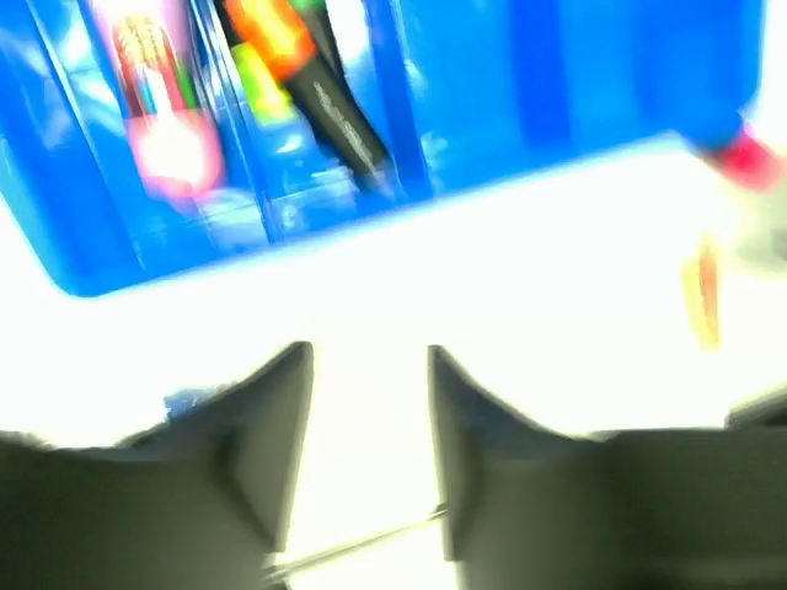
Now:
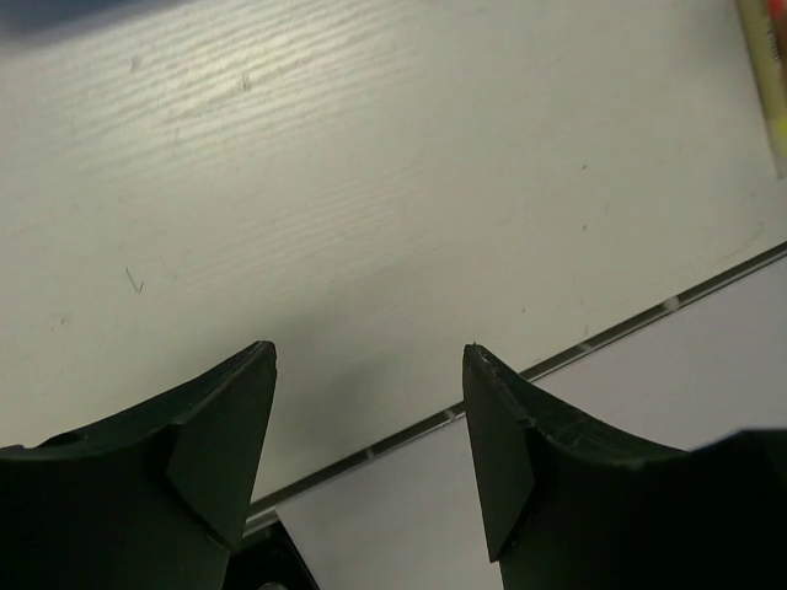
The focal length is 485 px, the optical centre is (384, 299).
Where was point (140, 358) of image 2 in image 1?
hidden
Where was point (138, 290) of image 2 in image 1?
hidden
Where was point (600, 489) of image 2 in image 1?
on the gripper
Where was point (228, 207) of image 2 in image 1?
hidden
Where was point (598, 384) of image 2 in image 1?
hidden
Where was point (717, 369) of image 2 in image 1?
hidden
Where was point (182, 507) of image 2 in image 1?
on the gripper
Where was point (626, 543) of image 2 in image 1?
on the gripper
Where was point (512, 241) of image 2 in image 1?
hidden
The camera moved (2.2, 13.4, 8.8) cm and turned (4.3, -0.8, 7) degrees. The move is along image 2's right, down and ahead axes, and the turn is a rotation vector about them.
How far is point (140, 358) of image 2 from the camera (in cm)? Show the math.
In image 1: hidden, so can't triangulate
Depth by eye ≈ 24.1 cm
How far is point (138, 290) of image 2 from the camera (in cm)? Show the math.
In image 1: hidden, so can't triangulate
Depth by eye ≈ 23.4 cm
